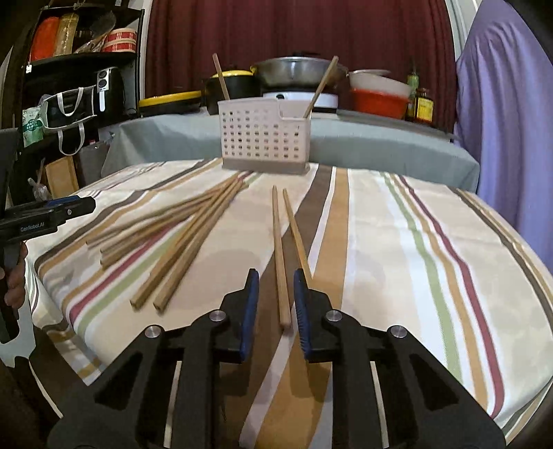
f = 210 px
(1) Depth estimate for the surface at 363,230, please. (in m) Tell me briefly.
Solution: Depth: 0.219 m.
(2) At what distance from the camera does the surface at 165,135 appear (m)? Answer in a sentence.
Solution: I'd estimate 0.633 m.
(3) So how far away from us is the surface at 288,183 in this picture (m)? Tell me briefly.
Solution: Close to 0.355 m.
(4) Which one is deeper in the image, the surface at 234,47 or the surface at 359,78? Tell me briefly.
Solution: The surface at 234,47, I'd say.
